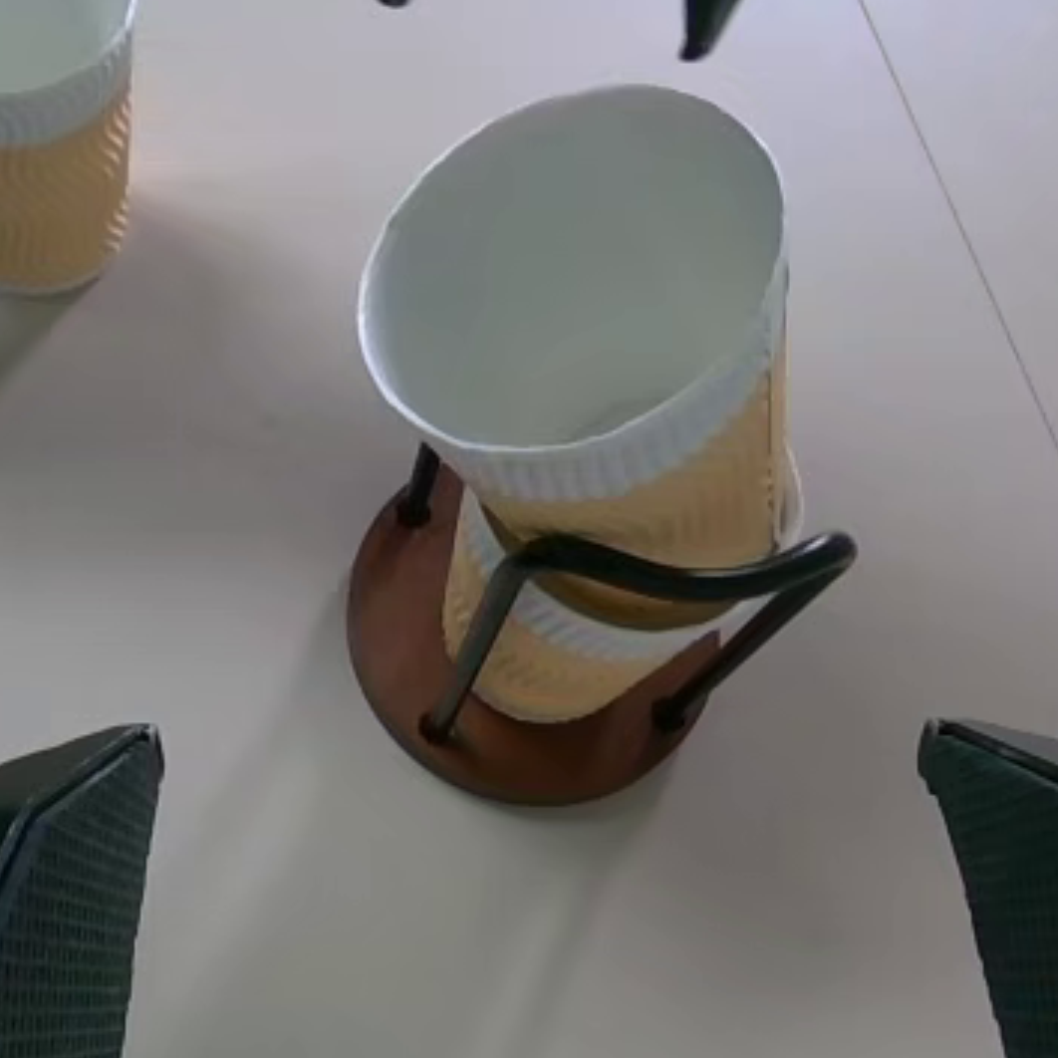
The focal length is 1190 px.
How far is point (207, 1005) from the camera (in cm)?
29.1
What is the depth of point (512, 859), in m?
0.32
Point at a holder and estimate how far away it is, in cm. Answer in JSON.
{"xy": [509, 760], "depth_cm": 31.2}
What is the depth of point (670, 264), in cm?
22.8
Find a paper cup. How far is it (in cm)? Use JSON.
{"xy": [575, 279], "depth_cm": 23.7}
